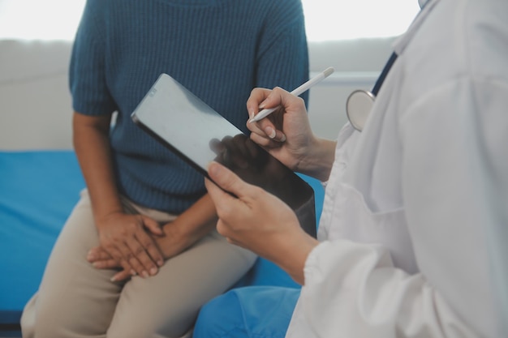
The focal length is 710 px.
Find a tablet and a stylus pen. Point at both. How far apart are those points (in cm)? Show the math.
Tablet: at (219, 145), depth: about 82.1 cm
Stylus pen: at (296, 92), depth: about 88.6 cm
Difference in the image plane: about 11.6 cm
Depth difference = 88.6 - 82.1 = 6.5 cm
Distance = sqrt(difference in the image plane^2 + depth difference^2) = sqrt(11.6^2 + 6.5^2) = 13.3 cm
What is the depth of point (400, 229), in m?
0.699
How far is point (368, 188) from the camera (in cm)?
71.6
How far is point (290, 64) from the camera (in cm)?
103.9
